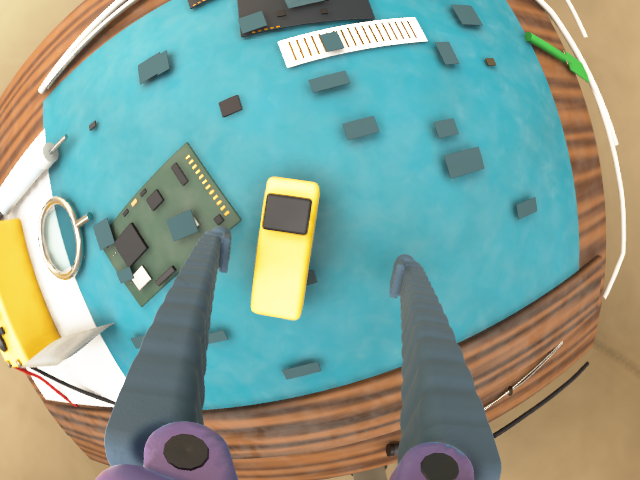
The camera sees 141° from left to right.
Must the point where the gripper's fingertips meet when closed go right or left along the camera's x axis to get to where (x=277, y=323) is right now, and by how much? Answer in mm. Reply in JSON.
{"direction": "left", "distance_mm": 53}

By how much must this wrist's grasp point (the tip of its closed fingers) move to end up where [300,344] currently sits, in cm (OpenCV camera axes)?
(-2.0, 13.4, 6.9)

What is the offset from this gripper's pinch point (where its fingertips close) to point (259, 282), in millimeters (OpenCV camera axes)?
(-58, 24, -18)

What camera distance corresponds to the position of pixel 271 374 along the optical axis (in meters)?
0.380

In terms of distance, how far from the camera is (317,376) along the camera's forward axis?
0.383 m

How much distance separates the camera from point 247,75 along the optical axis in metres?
0.303

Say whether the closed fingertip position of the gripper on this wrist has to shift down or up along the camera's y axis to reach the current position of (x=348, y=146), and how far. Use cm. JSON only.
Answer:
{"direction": "up", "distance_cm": 14.6}

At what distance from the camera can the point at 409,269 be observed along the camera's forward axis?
0.256 meters

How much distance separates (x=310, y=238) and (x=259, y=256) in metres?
0.060

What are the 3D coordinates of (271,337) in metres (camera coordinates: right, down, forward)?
(-0.073, 0.146, 0.368)

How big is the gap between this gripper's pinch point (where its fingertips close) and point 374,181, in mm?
133

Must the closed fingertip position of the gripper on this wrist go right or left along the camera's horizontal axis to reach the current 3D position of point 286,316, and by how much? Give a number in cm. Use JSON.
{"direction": "left", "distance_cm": 2.9}

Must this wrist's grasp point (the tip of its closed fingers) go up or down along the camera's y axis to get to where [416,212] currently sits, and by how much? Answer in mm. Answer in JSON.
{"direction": "up", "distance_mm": 61}

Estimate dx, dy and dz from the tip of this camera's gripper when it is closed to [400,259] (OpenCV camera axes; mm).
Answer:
(100, -1, -18)

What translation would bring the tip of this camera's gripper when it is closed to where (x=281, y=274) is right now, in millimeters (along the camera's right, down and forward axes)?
(-33, 15, -19)

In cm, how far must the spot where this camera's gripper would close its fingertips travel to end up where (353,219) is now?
8.3

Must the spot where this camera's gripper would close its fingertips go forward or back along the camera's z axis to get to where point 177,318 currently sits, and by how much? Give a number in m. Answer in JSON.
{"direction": "back", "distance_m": 0.211}

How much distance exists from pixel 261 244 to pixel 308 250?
52 mm

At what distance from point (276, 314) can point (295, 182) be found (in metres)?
0.150

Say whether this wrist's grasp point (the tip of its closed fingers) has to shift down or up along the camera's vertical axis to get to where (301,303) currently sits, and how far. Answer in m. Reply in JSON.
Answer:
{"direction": "down", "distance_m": 0.049}
